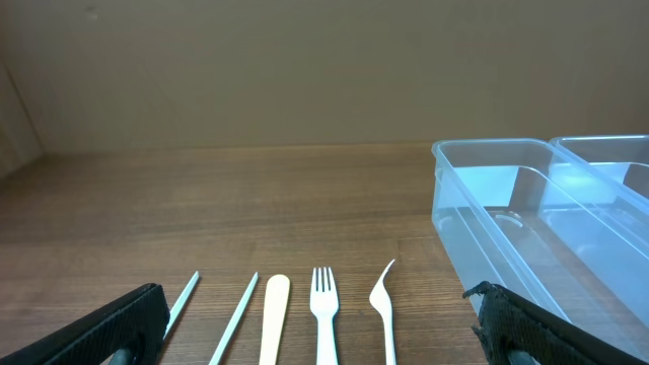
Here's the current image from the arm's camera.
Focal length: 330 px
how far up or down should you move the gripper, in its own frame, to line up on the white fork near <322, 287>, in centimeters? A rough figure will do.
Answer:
down: 16 centimetres
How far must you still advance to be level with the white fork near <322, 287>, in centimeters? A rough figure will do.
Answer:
~17 centimetres
